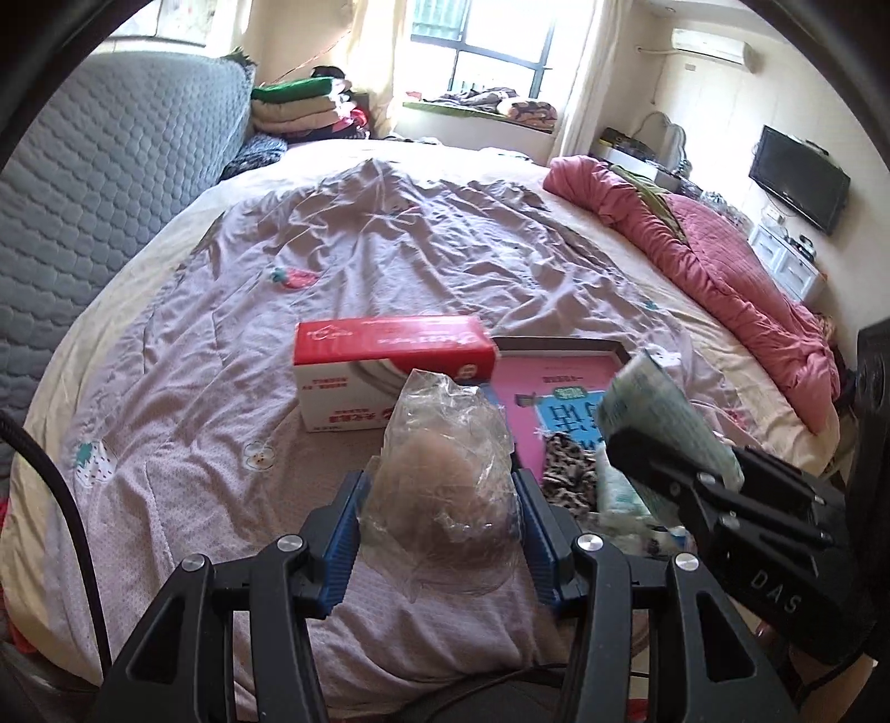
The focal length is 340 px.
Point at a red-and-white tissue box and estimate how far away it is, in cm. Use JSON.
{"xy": [354, 367], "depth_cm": 27.0}
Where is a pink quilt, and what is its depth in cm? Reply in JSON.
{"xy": [715, 267], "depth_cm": 67.8}
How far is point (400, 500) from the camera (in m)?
0.09
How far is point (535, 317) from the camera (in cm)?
45.0
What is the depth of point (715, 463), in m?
0.10
